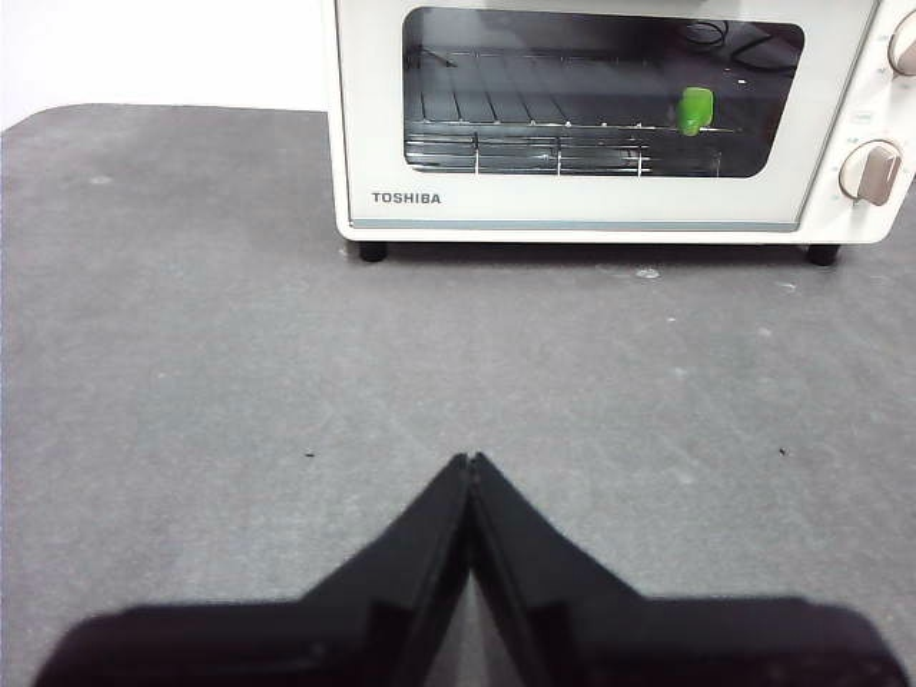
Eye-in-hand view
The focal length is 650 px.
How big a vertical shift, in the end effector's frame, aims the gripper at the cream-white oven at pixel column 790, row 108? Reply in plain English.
The TCP, moving up or down in the tool frame to center on the cream-white oven at pixel column 790, row 108, needs to go 2.6 inches up.
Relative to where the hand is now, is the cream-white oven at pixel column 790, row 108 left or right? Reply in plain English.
The cream-white oven at pixel column 790, row 108 is positioned to the gripper's right.
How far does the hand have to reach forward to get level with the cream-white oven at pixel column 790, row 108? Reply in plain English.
To be level with the cream-white oven at pixel column 790, row 108, the gripper must still advance 11.9 inches.
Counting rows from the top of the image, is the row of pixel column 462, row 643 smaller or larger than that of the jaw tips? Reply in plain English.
The row number is larger for pixel column 462, row 643.
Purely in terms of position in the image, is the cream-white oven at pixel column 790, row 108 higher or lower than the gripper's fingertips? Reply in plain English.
The cream-white oven at pixel column 790, row 108 is higher in the image.
